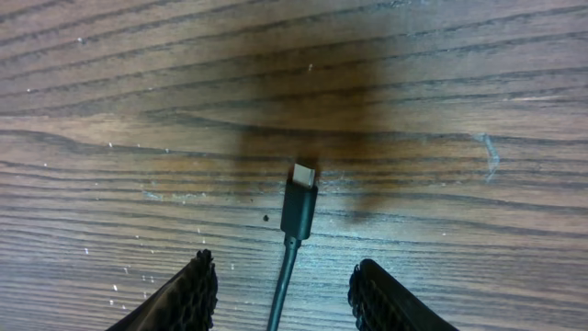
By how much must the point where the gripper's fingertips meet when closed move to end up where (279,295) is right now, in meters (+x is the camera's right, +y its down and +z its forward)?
(-0.005, 0.022, 0.034)

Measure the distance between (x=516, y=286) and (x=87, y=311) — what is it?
20.1cm

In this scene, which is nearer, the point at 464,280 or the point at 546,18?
the point at 546,18

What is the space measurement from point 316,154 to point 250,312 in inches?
3.29

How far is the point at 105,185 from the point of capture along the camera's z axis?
0.13m

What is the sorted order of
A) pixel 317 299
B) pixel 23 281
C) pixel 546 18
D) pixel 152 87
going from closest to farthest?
pixel 546 18, pixel 152 87, pixel 317 299, pixel 23 281

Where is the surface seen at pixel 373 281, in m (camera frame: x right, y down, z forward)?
(0.022, 0.031, 0.079)

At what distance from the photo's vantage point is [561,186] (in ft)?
0.32

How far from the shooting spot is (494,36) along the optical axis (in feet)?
0.29

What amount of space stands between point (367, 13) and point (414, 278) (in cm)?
9.9

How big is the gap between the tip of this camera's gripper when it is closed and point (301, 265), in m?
0.03

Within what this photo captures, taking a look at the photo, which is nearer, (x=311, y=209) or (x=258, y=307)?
(x=311, y=209)

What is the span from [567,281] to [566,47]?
0.275 ft

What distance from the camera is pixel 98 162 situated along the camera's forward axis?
12.3cm

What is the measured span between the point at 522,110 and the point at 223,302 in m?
0.14

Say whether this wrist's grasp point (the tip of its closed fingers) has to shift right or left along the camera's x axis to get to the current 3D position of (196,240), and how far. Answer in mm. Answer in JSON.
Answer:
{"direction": "left", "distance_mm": 41}

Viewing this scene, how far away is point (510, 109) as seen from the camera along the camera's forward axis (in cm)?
9.3

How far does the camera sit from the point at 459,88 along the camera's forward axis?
0.306 ft

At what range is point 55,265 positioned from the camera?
0.484 ft

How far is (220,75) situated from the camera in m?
0.10

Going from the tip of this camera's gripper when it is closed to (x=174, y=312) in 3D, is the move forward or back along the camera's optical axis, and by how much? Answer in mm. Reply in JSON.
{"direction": "back", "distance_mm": 33}

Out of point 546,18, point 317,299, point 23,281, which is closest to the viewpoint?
point 546,18

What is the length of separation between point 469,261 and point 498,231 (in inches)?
0.62

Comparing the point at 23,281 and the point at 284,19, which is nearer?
the point at 284,19

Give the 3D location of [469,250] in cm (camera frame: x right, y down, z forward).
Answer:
(6.7, 3.2, 11.1)

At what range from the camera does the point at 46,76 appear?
0.11 metres

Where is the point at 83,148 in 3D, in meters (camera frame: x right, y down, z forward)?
(-0.086, -0.007, 0.121)
